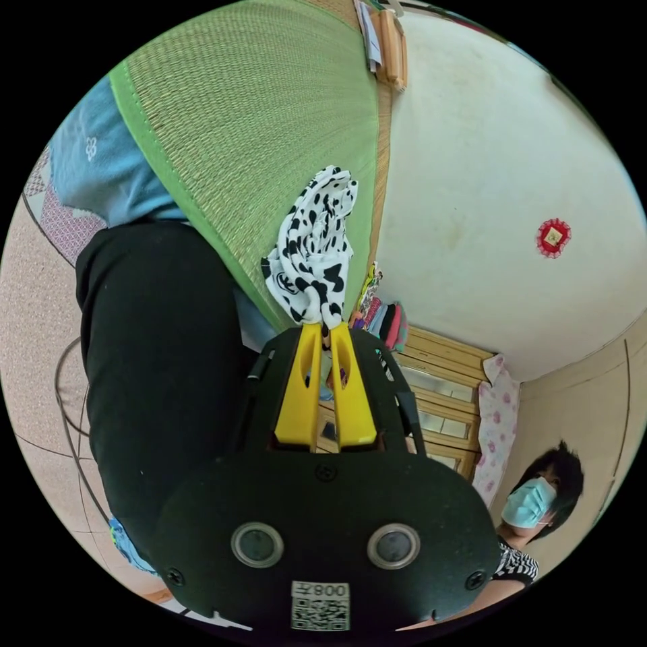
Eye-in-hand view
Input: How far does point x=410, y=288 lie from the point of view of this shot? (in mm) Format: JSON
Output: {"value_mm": 1679}
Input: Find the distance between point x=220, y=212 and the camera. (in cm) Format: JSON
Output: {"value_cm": 18.6}
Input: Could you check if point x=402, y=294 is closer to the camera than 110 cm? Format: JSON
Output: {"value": false}
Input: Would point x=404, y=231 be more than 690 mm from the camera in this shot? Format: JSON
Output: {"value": true}
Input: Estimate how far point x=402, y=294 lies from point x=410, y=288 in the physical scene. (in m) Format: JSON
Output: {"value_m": 0.139}
